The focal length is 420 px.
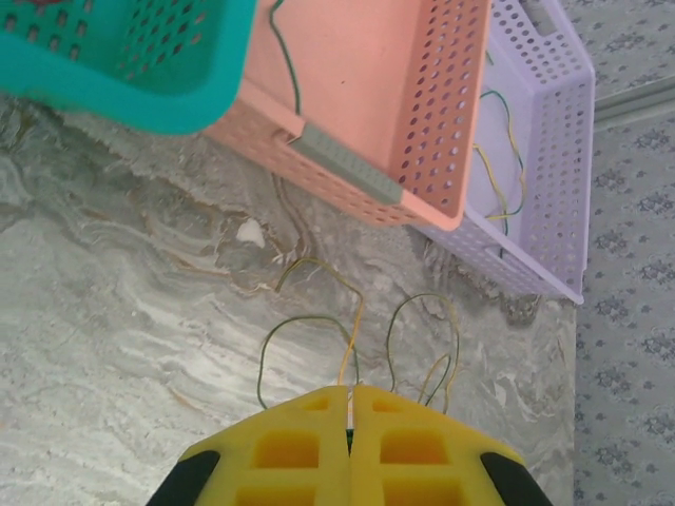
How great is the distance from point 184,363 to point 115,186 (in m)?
0.108

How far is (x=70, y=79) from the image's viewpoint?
0.125 meters

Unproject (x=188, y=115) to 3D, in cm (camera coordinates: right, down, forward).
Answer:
(-5.6, -5.0, 15.0)

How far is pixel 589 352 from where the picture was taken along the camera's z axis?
68.7cm

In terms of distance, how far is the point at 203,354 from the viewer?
9.93 inches

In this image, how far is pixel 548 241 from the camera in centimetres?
50.3

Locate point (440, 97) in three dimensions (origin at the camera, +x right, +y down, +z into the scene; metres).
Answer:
(0.085, -0.135, 0.357)

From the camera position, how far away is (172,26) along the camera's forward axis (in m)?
0.190

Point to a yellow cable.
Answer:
(358, 316)

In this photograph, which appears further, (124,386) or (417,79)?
(417,79)

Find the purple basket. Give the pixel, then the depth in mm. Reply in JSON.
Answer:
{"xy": [548, 158], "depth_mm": 547}

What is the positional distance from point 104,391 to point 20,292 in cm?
6.4

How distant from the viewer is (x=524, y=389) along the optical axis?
520mm

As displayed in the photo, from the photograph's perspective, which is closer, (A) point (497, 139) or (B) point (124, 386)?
(B) point (124, 386)

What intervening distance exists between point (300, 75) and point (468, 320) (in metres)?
0.300

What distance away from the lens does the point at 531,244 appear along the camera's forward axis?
1.703ft

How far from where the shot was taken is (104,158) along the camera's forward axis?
8.85 inches

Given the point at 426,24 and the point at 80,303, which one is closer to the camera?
the point at 80,303

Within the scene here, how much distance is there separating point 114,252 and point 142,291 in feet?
0.086
